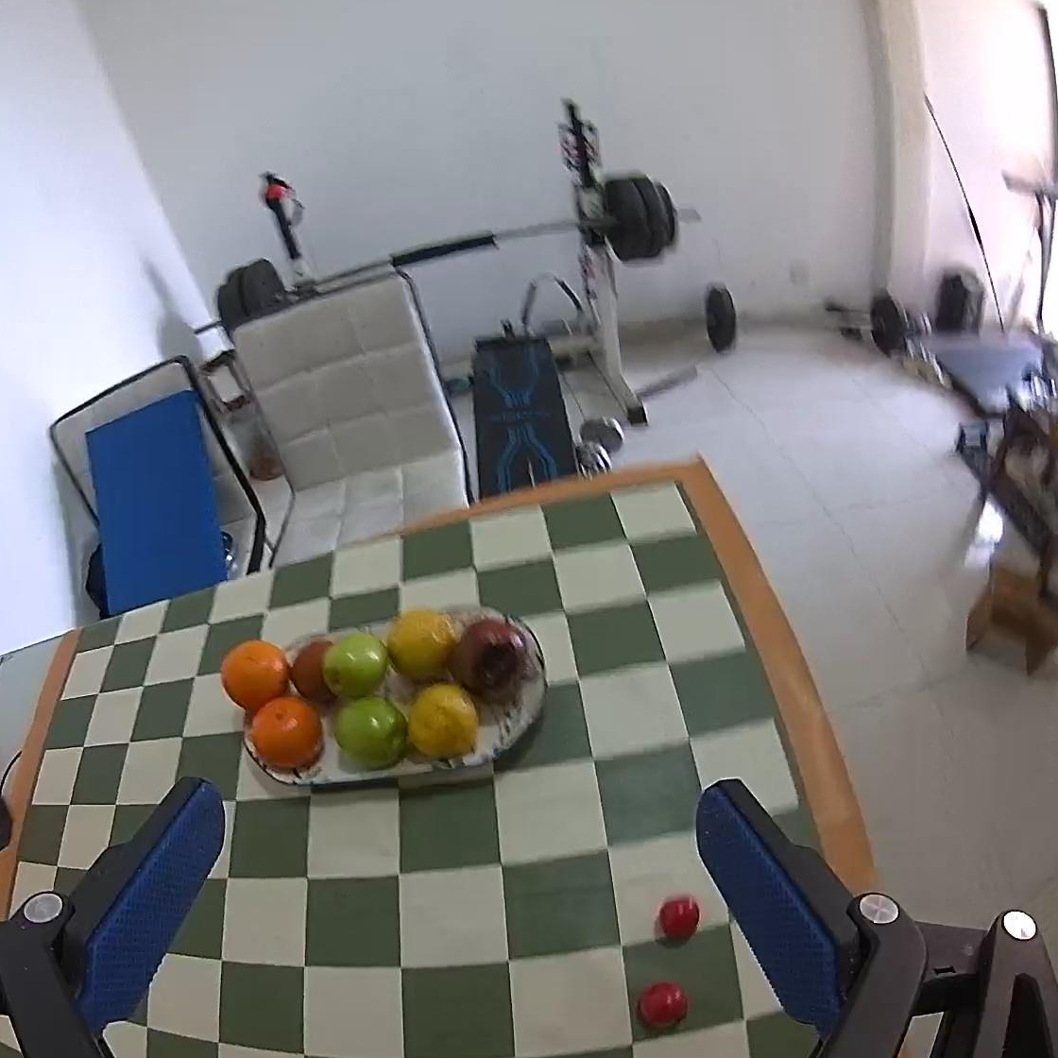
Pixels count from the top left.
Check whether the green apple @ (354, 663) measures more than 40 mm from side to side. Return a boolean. true
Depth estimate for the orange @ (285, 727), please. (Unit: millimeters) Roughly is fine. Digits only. 469
